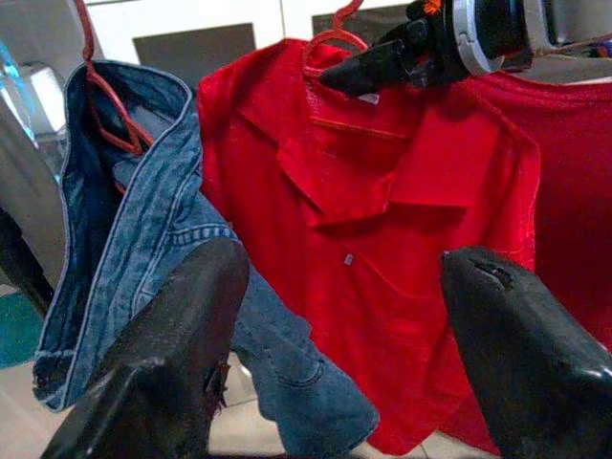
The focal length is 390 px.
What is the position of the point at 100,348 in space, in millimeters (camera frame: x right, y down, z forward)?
(-156, 88, 286)

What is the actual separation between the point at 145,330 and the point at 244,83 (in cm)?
39.5

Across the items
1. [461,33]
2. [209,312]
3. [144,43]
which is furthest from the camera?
[144,43]

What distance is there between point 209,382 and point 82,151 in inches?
12.65

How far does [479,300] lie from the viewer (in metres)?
0.080

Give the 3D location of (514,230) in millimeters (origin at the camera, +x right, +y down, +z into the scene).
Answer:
(168, 1, 318)

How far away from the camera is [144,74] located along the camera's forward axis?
31.6 cm

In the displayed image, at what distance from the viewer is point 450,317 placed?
0.312 feet

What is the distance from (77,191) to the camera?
32.3 centimetres

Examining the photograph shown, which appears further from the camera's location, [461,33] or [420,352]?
[420,352]

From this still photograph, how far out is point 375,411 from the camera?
0.409 metres

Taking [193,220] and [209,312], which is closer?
[209,312]

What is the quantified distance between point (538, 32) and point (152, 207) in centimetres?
26.9

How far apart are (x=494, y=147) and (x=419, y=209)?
0.289ft

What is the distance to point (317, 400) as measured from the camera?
389 millimetres

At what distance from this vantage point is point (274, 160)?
437 millimetres

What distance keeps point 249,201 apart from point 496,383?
43.6 cm

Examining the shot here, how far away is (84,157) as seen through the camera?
12.95 inches

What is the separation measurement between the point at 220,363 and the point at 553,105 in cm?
42.6

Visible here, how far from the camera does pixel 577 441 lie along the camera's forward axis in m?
0.058

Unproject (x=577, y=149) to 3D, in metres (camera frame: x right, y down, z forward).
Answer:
(0.266, -0.080, 0.385)

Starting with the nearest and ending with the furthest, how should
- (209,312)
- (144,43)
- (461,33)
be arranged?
(209,312)
(461,33)
(144,43)

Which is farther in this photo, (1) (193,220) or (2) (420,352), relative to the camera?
(2) (420,352)
